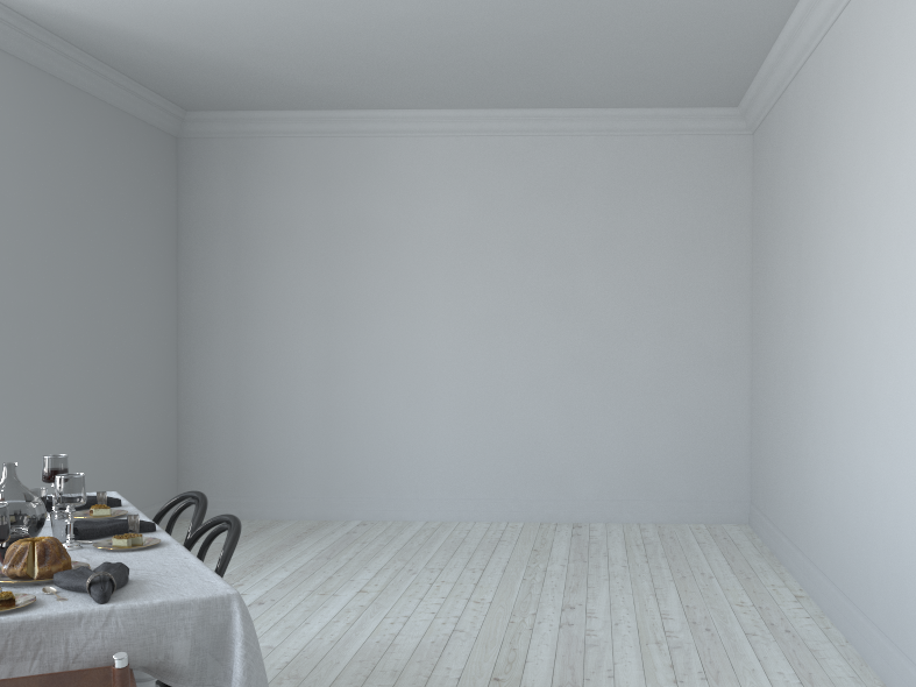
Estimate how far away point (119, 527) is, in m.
3.18
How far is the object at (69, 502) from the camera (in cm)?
297.5
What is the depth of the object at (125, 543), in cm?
300.8
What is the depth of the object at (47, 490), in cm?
349.8
